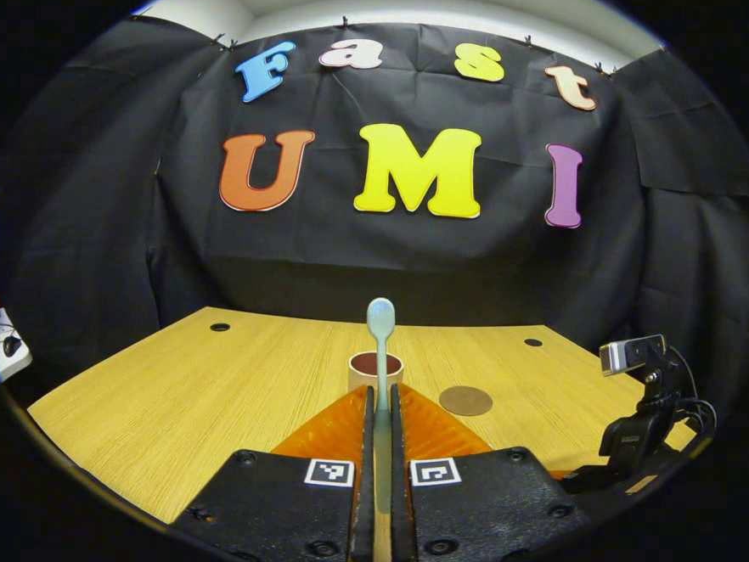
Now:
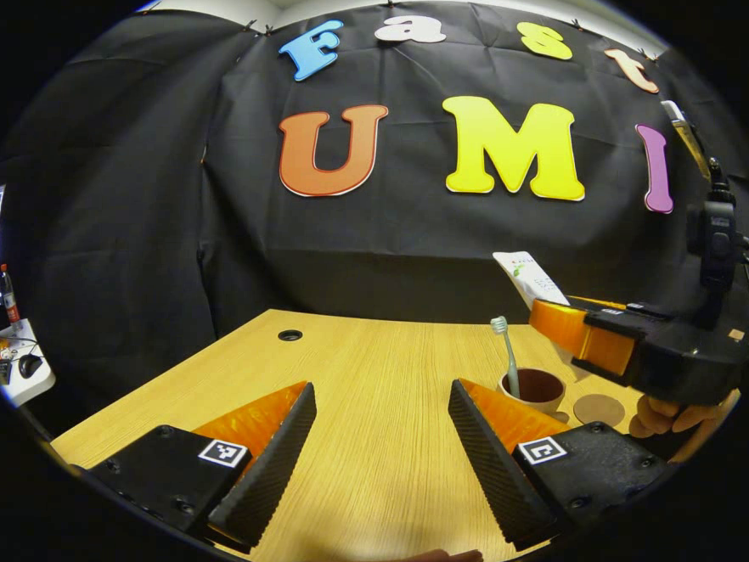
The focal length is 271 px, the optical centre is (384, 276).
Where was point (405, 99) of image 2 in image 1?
[331, 125]
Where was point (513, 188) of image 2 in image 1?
[411, 207]
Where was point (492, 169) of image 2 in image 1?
[394, 190]
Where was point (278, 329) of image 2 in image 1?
[211, 323]
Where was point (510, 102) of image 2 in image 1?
[422, 128]
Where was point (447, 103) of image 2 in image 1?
[364, 130]
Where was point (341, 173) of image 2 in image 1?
[269, 191]
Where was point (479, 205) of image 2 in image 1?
[381, 221]
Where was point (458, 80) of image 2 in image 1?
[379, 107]
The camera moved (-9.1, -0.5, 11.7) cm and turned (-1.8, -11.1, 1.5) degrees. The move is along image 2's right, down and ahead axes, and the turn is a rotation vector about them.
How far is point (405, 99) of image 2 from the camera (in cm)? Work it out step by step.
In image 1: (331, 125)
Lens distortion: too large to triangulate
Estimated depth ≈ 55.9 cm
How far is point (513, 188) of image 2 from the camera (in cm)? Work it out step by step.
In image 1: (411, 207)
Lens distortion: too large to triangulate
Estimated depth ≈ 53.3 cm
